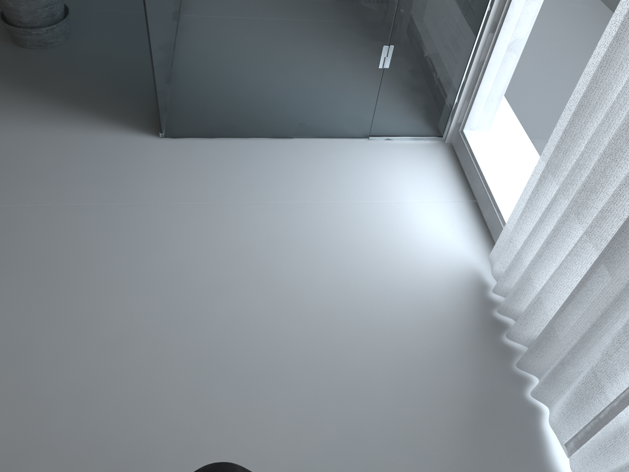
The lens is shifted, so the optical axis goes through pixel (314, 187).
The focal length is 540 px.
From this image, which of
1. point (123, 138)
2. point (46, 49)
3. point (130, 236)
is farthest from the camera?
point (46, 49)

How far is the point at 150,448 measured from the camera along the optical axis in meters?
1.34

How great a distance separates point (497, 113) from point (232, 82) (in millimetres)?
989

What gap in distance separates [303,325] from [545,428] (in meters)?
0.72

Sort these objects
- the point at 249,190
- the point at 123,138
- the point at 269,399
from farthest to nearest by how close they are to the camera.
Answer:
the point at 123,138
the point at 249,190
the point at 269,399

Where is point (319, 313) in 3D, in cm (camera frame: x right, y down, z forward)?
(1, 39, 166)

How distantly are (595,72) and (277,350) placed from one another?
1088 mm

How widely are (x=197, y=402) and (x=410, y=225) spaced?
0.94 m

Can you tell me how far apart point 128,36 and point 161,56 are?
0.89 metres

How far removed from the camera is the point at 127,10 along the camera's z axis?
2.83 metres

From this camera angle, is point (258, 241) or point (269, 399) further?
point (258, 241)

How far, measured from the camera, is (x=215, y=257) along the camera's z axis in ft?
5.81

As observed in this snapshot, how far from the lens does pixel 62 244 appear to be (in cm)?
175

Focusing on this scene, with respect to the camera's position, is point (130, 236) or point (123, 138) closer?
point (130, 236)

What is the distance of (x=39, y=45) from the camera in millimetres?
2487

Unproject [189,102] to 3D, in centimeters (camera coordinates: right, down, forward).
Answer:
(-47, -32, 205)

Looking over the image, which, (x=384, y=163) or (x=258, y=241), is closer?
(x=258, y=241)

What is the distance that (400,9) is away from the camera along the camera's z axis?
187 centimetres

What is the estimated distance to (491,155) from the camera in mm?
2061

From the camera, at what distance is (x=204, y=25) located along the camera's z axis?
1.83 metres

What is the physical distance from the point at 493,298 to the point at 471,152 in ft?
2.03

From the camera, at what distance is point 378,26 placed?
1905 mm

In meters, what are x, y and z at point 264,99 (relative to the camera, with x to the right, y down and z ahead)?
(-0.19, -0.34, 2.07)
